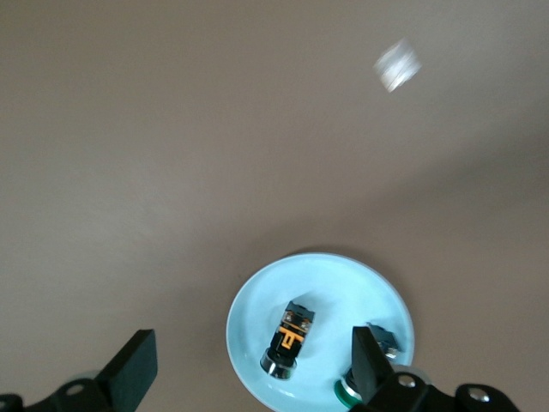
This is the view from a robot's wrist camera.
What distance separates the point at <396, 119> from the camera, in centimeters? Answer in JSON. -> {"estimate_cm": 31.0}
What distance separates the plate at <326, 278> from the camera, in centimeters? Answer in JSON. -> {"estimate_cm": 34.3}
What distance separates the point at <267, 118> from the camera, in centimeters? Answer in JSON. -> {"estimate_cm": 32.6}
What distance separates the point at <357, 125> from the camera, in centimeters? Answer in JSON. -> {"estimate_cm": 31.6}
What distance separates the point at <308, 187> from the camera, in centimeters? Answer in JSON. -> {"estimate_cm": 33.2}
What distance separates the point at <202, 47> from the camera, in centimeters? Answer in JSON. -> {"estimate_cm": 32.4}
